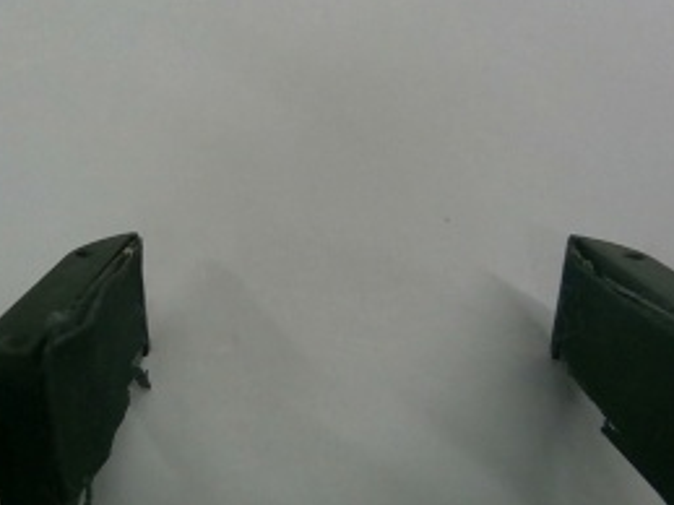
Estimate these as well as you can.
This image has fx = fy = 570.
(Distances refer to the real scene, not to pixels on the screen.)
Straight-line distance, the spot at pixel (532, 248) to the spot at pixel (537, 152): 2.6 centimeters.
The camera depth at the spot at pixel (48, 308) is 6.4 centimeters.
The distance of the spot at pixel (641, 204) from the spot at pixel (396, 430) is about 7.8 centimeters.
